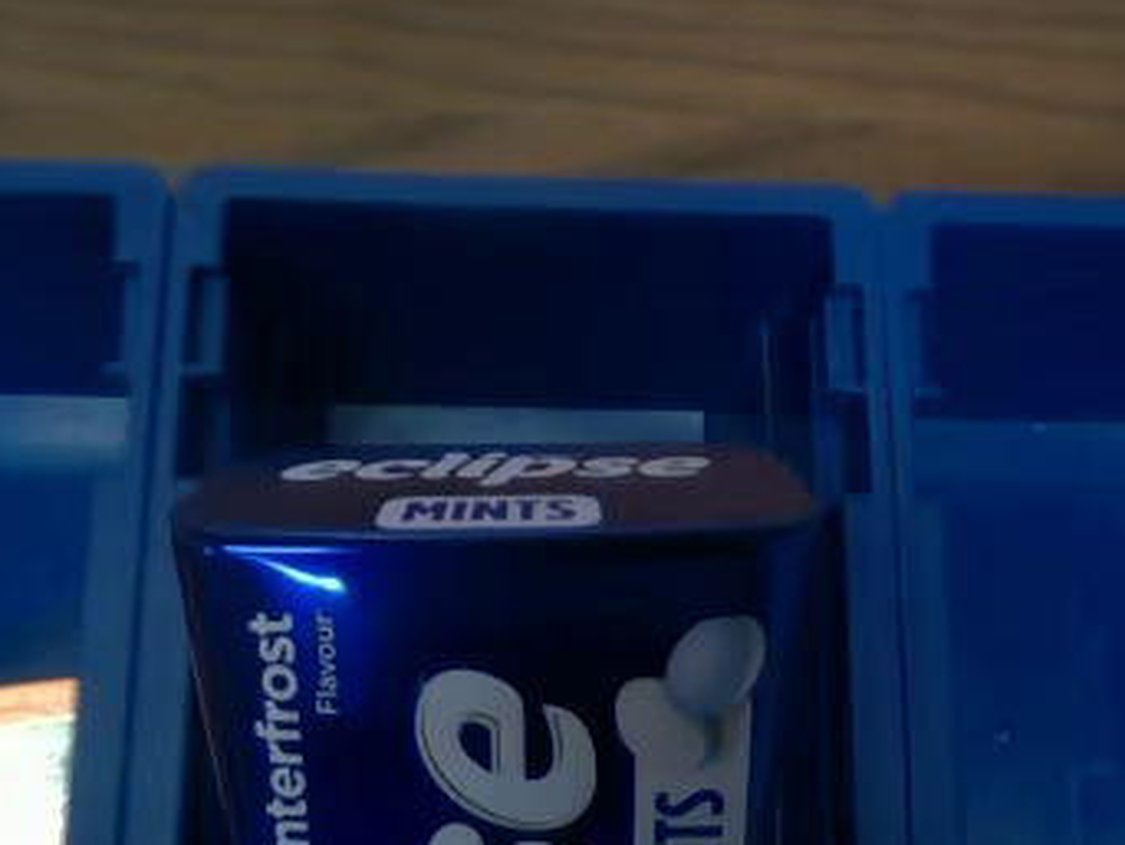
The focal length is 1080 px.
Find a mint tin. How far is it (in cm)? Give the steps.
Position in the image: (518, 826)
Opposite edges: (228, 797), (754, 797)
Size in pixels = 754 - 228 = 526 px
Physical size ≈ 3.3 cm
Distance = focal length * physical size / size in pixels = 1080 * 3.3 / 526 = 6.8 cm
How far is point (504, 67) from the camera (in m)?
0.246
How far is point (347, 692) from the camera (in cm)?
6.4
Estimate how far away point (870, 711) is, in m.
0.141
